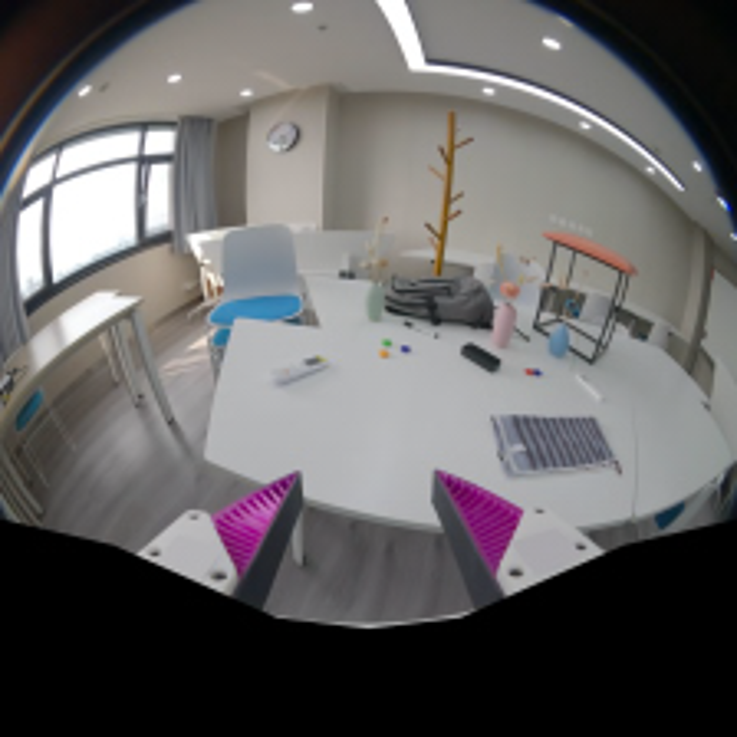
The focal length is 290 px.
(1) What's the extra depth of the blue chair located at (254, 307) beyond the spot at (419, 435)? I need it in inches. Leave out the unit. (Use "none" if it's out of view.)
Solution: 27.4
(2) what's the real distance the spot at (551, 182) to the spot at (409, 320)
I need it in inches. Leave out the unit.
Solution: 103.9
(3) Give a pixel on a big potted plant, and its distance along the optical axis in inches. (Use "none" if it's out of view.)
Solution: none
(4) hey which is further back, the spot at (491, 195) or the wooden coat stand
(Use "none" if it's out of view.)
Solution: spot at (491, 195)
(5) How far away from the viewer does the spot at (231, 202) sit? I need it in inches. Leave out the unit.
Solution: 115.9
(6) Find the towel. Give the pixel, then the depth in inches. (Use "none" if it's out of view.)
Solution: (554, 439), 22.0 in
